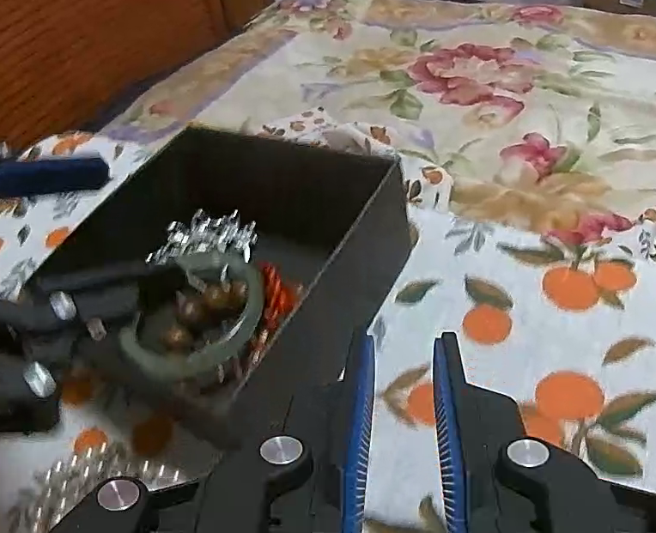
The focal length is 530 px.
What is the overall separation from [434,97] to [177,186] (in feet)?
2.42

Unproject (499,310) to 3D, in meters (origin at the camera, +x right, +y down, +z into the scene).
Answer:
(0.074, 0.020, 0.222)

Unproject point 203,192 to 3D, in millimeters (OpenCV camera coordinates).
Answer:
(-70, -40, 288)

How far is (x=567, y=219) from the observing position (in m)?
0.61

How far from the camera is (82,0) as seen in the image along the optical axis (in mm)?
909

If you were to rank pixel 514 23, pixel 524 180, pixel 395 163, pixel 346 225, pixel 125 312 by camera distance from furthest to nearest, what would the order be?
pixel 514 23 → pixel 524 180 → pixel 346 225 → pixel 395 163 → pixel 125 312

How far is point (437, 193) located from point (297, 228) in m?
0.43

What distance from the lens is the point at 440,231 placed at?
26.2cm

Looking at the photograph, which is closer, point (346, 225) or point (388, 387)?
point (388, 387)

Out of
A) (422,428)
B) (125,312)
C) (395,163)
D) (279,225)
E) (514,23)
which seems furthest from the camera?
(514,23)

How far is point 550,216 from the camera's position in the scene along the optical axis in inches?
24.49

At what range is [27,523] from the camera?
7.46 inches

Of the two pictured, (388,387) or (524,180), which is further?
(524,180)

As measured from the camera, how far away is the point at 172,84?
99.2 centimetres

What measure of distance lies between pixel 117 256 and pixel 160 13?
3.531 ft

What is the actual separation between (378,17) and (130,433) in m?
1.23

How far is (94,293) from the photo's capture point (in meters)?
0.15

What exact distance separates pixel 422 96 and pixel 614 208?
43.4cm

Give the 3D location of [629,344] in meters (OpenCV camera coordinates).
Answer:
(0.124, 0.035, 0.194)

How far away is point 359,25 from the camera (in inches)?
47.16

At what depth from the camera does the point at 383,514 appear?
173 millimetres

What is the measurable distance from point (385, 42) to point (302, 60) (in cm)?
20.7

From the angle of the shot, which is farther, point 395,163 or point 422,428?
point 395,163
